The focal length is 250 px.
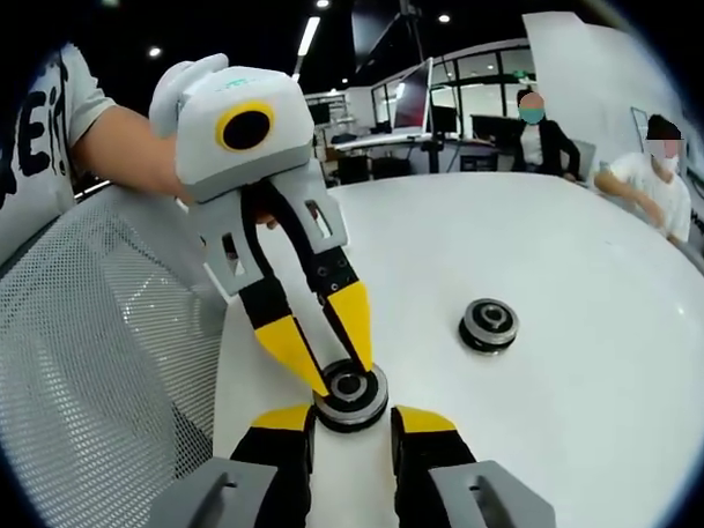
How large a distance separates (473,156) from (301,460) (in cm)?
225.5

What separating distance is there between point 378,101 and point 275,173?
18.189ft

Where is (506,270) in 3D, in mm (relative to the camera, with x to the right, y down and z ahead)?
(162, 4, 221)

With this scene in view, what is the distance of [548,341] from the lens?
0.452 feet

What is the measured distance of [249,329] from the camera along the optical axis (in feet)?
0.630

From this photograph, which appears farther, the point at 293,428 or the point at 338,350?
the point at 338,350

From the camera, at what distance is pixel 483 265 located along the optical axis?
0.768 feet

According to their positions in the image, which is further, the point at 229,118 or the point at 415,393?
the point at 415,393

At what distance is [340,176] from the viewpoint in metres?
3.485

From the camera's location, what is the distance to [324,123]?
303.9 centimetres

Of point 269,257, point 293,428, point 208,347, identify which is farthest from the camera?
point 269,257

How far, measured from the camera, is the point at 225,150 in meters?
0.098

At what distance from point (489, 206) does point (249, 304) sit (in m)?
0.432

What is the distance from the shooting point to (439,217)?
354 mm

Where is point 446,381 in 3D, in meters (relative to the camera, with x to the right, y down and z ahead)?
(0.059, 0.072, 0.131)

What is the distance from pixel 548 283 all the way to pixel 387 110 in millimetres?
5437

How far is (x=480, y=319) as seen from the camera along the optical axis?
0.147 meters

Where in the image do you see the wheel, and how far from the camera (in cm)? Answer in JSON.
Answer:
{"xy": [352, 393], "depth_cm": 11.4}
